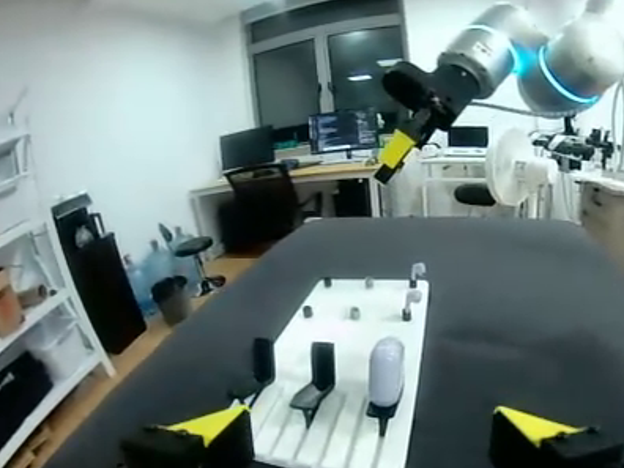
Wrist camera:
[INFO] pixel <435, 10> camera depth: 2315mm
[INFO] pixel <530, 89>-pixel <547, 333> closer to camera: Pixel <547, 333>
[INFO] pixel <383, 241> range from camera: 627mm
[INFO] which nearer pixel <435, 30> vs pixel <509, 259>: Pixel <509, 259>
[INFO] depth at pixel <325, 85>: 3041mm
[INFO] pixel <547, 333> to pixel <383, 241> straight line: 377mm
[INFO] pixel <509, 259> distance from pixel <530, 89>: 276mm
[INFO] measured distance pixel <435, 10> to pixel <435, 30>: 216mm
